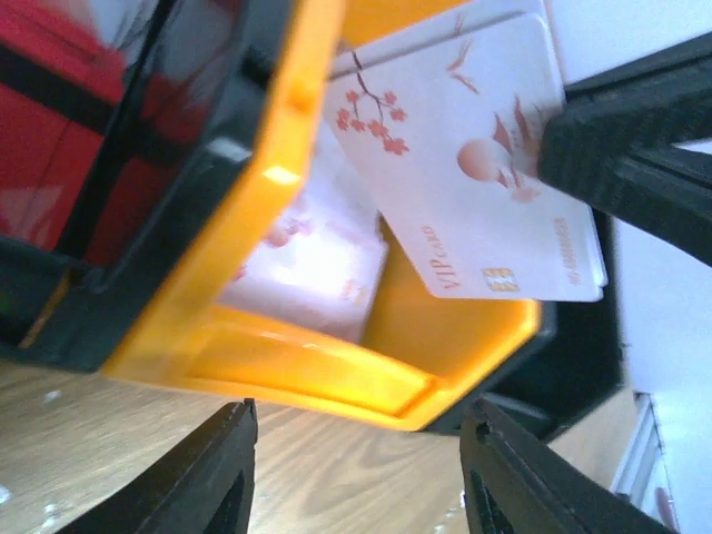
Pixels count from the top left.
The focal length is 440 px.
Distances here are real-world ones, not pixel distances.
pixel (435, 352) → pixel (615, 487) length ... 41 centimetres
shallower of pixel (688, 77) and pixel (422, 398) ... pixel (688, 77)
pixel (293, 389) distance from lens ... 13 centimetres
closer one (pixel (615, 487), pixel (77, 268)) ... pixel (77, 268)
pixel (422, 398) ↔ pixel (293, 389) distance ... 5 centimetres
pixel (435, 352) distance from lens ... 17 centimetres
